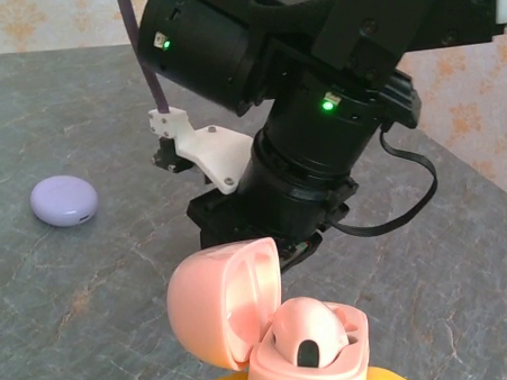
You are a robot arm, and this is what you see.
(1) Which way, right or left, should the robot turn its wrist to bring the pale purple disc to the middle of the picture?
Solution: left
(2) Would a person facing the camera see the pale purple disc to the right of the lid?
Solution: yes
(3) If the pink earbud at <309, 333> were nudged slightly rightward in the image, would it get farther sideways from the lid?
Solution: yes
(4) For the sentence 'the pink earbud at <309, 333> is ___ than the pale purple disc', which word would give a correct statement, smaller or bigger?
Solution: smaller
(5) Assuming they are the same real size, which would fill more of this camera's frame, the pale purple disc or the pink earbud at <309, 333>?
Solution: the pink earbud
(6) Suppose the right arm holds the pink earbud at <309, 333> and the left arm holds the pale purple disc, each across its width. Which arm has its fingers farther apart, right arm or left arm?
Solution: left arm
